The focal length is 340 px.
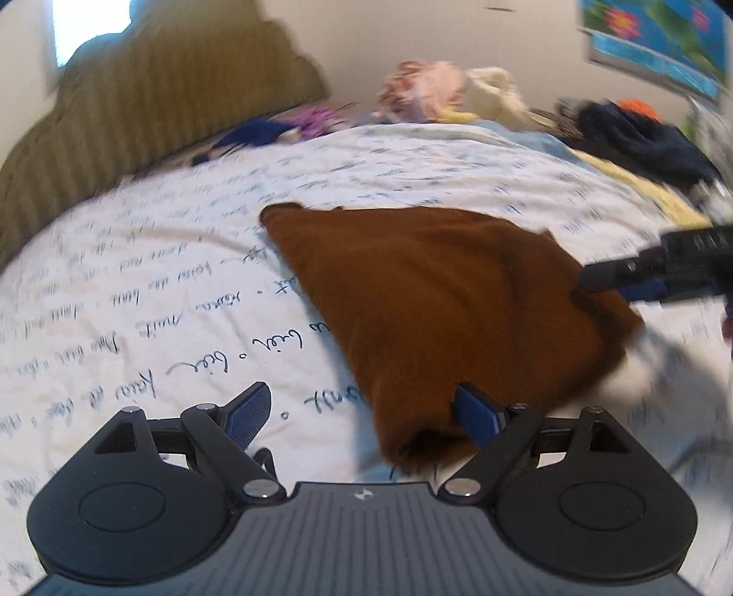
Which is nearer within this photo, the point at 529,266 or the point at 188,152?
the point at 529,266

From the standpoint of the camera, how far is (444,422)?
0.506 feet

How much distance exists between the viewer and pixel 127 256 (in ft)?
1.13

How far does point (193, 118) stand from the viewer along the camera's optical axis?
1.07 metres

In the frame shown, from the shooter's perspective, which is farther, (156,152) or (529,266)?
(156,152)

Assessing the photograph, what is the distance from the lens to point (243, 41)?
115.6 cm

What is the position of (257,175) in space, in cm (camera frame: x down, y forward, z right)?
(-21.1, 52.0, -17.3)

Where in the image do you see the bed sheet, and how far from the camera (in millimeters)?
(137,284), 305 millimeters

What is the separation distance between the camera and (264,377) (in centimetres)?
21.9

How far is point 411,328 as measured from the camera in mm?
193

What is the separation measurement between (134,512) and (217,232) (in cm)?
37.4

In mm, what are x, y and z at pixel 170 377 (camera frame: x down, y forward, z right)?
(54, 218, -140)

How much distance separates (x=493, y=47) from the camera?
1.50 m

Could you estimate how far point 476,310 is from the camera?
8.13 inches

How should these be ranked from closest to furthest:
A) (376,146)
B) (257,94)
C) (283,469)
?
(283,469)
(376,146)
(257,94)

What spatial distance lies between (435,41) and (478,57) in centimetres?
27.8

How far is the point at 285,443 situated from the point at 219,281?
18.5 centimetres

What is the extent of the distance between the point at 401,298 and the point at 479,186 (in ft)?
1.05
